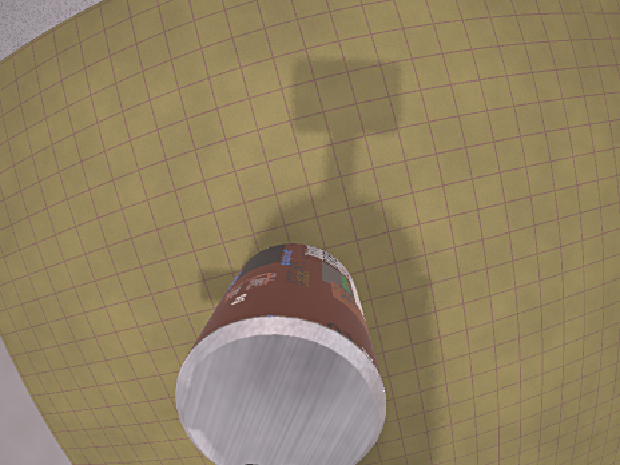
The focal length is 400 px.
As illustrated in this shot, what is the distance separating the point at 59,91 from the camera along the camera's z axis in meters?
0.208

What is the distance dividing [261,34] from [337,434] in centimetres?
19.7

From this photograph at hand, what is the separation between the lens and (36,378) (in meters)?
0.248

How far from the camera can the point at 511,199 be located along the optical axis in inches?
8.57

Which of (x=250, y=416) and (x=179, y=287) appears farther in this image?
(x=179, y=287)

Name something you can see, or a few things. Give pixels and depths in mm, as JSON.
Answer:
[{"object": "can", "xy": [285, 370], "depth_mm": 120}]

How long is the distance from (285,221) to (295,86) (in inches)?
2.92

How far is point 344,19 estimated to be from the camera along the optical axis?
0.200 metres

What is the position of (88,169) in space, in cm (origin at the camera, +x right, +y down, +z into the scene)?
(-13.3, -4.0, 21.7)

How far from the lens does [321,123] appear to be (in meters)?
0.212

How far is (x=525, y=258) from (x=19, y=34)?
5.236ft

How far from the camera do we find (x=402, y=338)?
0.772ft

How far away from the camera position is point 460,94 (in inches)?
8.14

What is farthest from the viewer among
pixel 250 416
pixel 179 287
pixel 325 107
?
pixel 179 287

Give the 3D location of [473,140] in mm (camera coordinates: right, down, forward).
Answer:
(92, -53, 212)

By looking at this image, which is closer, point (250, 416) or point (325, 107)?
point (250, 416)

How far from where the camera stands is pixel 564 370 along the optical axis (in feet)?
0.788

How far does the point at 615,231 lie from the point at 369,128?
0.182m
